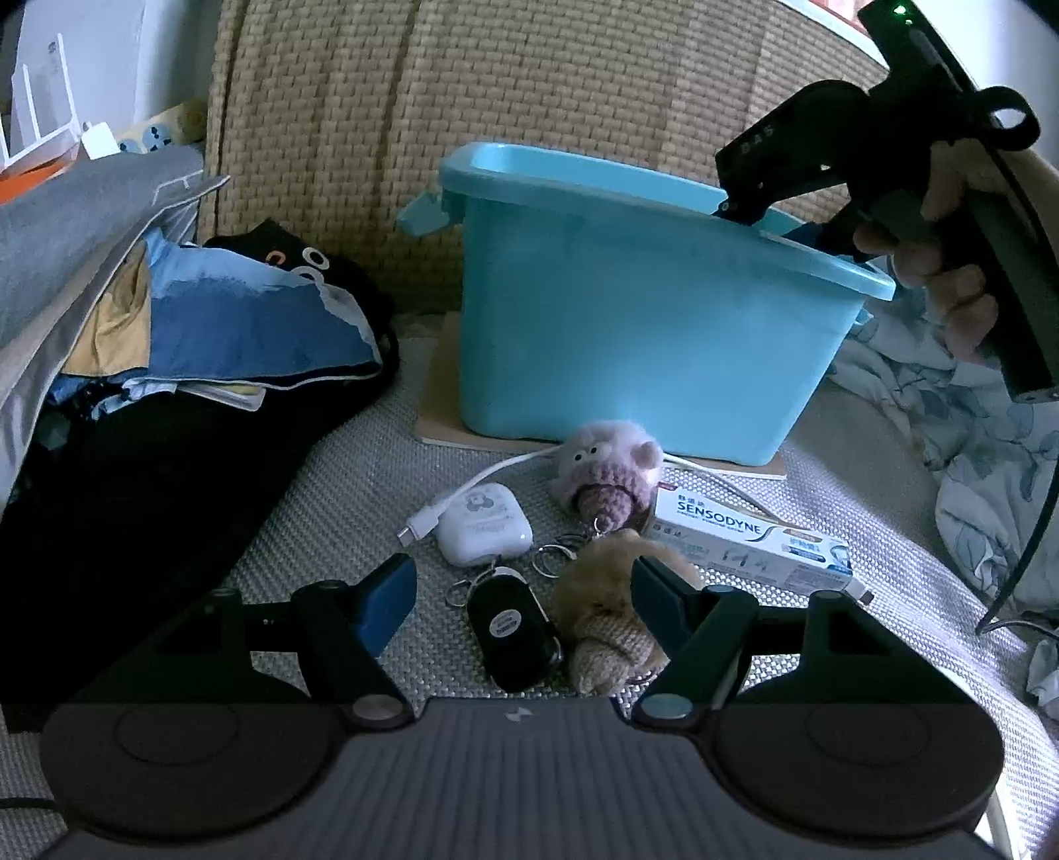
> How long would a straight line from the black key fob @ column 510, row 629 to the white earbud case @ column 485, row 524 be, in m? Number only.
0.054
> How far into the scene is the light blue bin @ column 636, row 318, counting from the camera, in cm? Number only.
23.9
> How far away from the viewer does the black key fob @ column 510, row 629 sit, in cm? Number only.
17.7
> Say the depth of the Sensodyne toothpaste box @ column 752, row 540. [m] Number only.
0.225
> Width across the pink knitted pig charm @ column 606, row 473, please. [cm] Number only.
5.3
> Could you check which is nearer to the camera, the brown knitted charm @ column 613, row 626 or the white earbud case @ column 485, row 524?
brown knitted charm
